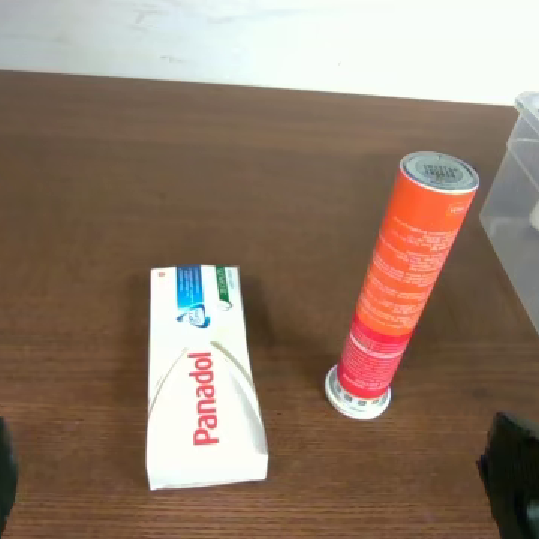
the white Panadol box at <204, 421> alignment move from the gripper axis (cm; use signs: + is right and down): -2.1, 7.9
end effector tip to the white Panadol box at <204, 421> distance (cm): 12.2
